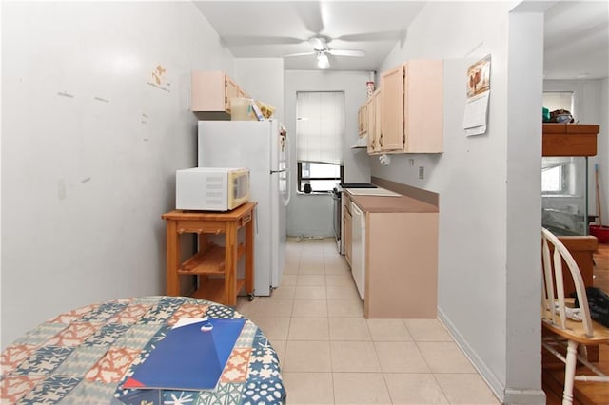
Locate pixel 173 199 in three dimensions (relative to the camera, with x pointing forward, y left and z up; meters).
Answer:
(3.07, 1.08, 0.03)

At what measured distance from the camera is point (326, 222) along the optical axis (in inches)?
252

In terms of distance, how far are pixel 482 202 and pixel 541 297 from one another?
60 centimetres

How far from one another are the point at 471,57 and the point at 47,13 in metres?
2.33

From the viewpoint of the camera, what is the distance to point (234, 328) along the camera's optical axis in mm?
1132

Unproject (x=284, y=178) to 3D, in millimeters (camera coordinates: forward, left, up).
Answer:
(4184, 219, 272)

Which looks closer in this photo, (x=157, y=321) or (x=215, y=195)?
(x=157, y=321)

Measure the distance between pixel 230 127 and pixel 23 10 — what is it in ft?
6.48

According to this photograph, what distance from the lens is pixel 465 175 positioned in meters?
2.50

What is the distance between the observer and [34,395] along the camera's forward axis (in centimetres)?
80

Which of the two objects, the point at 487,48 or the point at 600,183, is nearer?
the point at 487,48

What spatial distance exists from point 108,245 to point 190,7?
2.40 metres

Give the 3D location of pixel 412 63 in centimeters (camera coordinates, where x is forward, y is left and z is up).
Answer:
(298, -86, 111)

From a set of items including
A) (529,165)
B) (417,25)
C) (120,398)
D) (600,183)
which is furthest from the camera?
(600,183)

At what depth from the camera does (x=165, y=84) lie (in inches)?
113

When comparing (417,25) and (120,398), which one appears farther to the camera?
(417,25)

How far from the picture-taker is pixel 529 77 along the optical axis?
1897mm

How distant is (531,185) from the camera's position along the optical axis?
1917 mm

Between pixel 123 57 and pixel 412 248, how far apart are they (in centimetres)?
243

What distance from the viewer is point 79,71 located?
5.93 feet

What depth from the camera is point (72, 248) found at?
1.79 metres

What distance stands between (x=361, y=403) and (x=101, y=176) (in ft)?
6.03

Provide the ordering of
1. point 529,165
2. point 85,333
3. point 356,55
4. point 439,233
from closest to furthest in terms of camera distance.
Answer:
point 85,333, point 529,165, point 439,233, point 356,55
